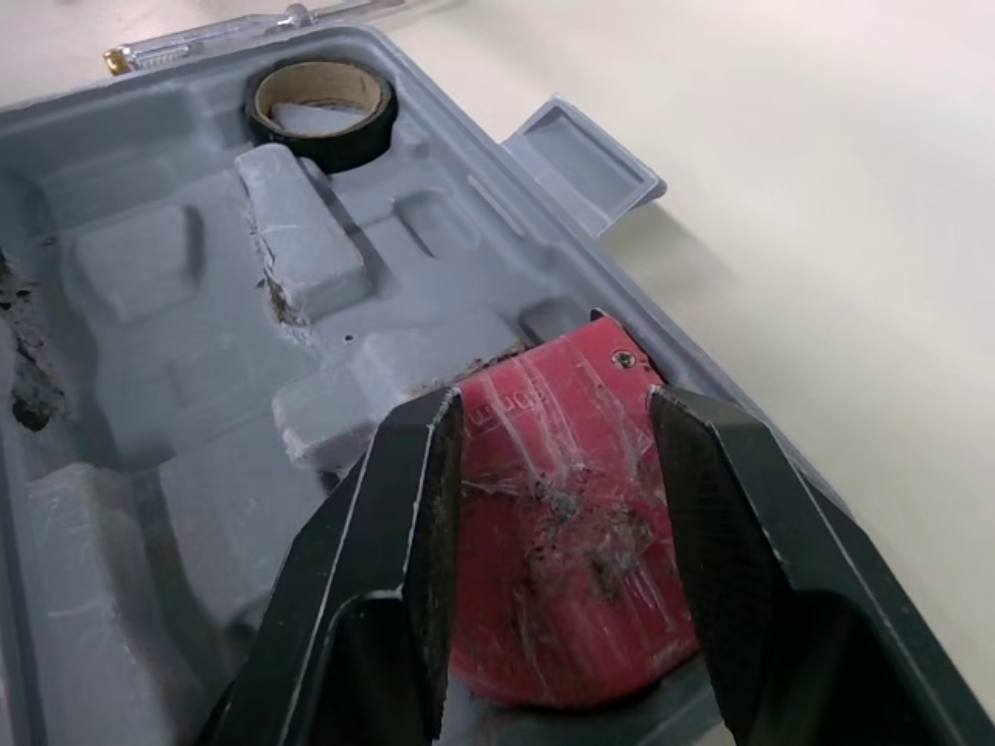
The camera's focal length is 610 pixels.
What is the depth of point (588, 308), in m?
0.131
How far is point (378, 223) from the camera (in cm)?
15.2
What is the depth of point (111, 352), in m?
0.129
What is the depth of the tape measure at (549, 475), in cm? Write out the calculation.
Actual span ≈ 5.9 cm
Endpoints: (532, 348), (581, 706)
Span in pixels = √((581 − 532)² + (706 − 348)²) = 361 px
Depth = focal length × actual span / span in pixels = 610 × 5.9 / 361 = 10.0 cm
